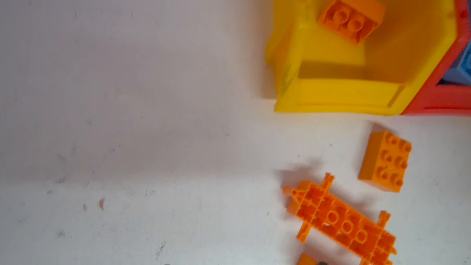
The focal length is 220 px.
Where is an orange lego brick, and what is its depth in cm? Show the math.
Position in the image: (383, 167)
Edge pixels: (378, 188), (393, 135)
Size in pixels = √((393 - 378)² + (188 - 135)²) = 55 px
True size ≈ 4.9 cm
Distance = focal length · true size / size in pixels = 220 · 4.9 / 55 = 19.6 cm
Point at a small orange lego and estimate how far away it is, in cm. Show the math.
Position in the image: (317, 207)
Edge pixels: (285, 187), (388, 257)
Size in pixels = √((388 - 285)² + (257 - 187)²) = 125 px
True size ≈ 11.2 cm
Distance = focal length · true size / size in pixels = 220 · 11.2 / 125 = 19.7 cm
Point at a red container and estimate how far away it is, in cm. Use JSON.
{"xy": [467, 102], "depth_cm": 20.9}
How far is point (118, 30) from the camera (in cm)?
19.3
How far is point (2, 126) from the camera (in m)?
0.17
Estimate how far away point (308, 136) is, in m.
0.22
